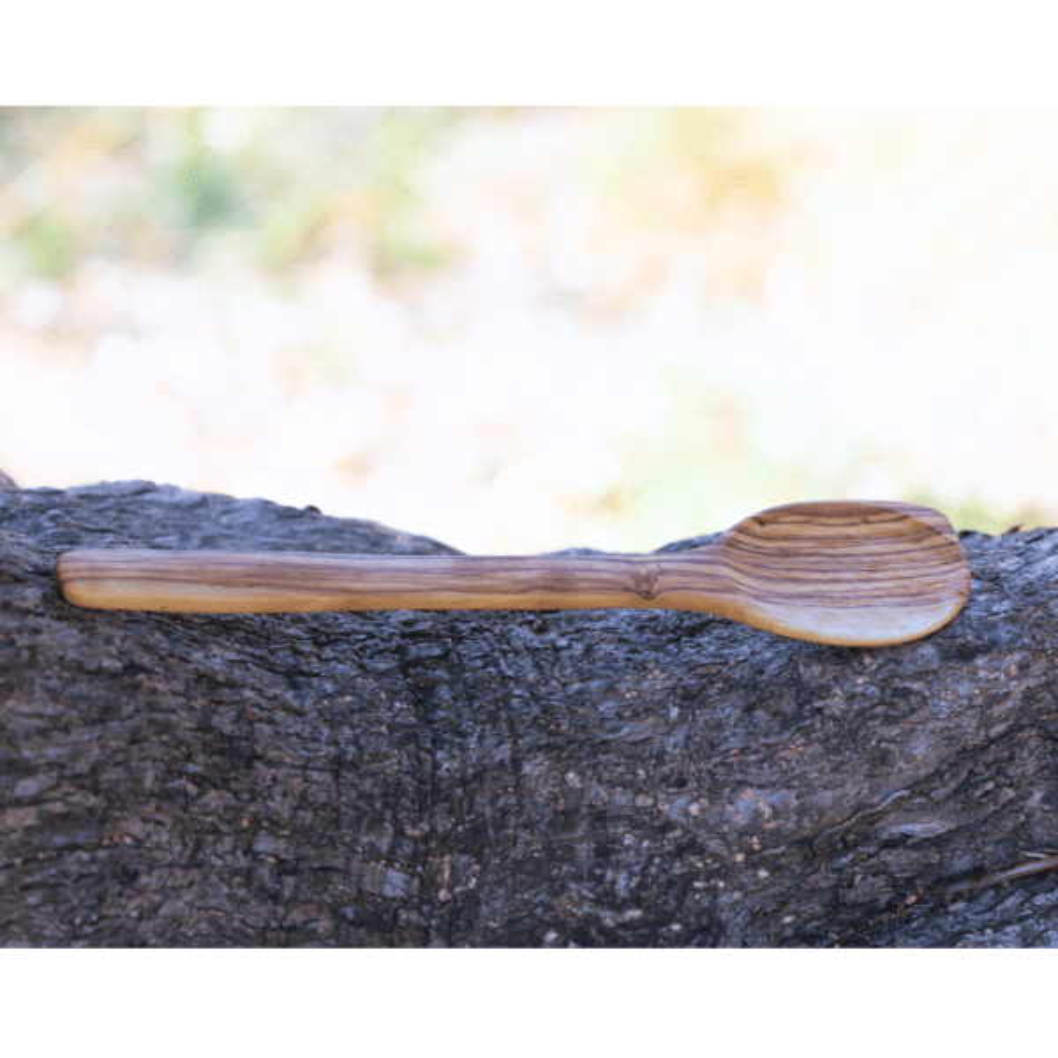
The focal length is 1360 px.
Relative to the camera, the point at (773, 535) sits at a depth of 48 cm.
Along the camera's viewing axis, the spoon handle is 44 cm out.
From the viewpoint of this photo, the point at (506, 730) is 43 cm away.
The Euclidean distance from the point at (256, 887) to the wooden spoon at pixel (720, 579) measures 18 cm.
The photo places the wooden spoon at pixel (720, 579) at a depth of 46 cm.
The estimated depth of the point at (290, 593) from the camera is 43 cm.
